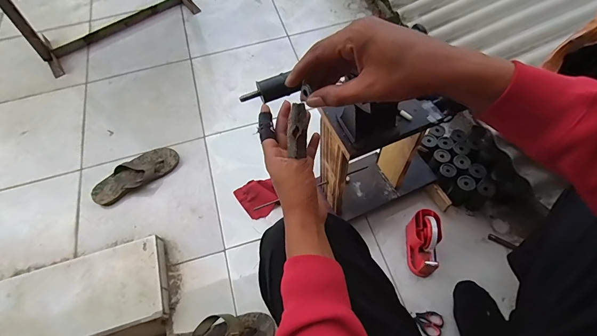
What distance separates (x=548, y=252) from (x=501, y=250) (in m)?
0.23

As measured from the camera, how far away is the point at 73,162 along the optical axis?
1.08 m

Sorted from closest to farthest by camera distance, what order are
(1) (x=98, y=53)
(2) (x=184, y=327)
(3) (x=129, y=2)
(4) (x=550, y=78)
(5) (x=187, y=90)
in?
(4) (x=550, y=78)
(2) (x=184, y=327)
(5) (x=187, y=90)
(1) (x=98, y=53)
(3) (x=129, y=2)

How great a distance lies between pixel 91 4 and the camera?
61.91 inches

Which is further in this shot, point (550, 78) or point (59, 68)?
point (59, 68)

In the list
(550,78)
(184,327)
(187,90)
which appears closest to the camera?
(550,78)

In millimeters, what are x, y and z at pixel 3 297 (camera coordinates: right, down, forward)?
(-727, 320, 807)

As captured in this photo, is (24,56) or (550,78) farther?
(24,56)

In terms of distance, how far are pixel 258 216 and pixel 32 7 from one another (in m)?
1.46

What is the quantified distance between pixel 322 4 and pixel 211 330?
1.33 meters

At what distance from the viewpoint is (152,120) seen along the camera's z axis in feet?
3.78

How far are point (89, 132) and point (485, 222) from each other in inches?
51.13

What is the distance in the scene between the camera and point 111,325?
756 millimetres

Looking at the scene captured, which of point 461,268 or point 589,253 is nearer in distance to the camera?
point 589,253

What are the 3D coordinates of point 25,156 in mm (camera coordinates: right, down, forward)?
(-917, -38, 1097)

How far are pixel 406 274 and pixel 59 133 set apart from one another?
1216mm

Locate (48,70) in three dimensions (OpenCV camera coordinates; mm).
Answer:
(-994, -389, 1300)

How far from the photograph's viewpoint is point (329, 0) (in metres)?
1.46

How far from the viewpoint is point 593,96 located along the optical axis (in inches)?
11.33

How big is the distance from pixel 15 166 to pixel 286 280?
116.2 cm

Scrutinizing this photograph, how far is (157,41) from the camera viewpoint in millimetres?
1406

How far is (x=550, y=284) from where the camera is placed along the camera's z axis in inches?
24.22

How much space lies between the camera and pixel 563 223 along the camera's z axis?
0.62m
